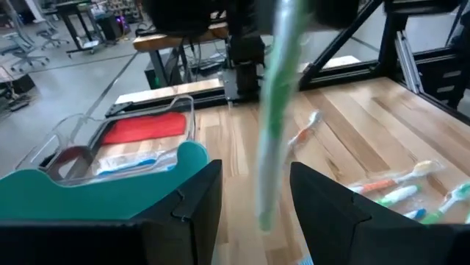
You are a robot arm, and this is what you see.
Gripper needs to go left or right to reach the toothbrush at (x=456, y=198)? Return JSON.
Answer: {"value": "right"}
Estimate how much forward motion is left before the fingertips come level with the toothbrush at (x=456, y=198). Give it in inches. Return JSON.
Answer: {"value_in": 6.6}
